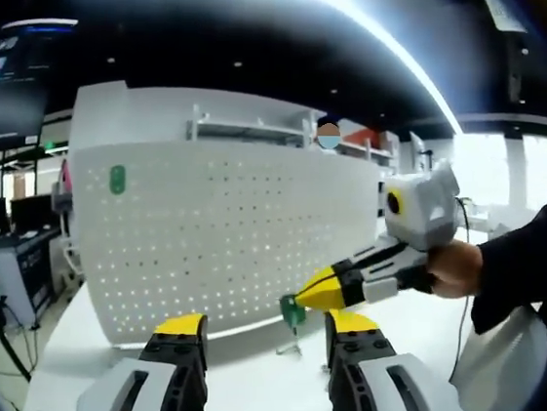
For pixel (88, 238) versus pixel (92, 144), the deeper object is pixel (92, 144).
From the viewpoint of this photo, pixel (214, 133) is 2.5 m away.
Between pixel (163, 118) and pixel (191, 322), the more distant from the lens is pixel (163, 118).
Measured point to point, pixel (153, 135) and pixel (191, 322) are 2.9 m apart.
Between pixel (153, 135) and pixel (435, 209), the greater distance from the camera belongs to pixel (153, 135).
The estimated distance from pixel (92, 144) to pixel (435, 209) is 3.1 m.
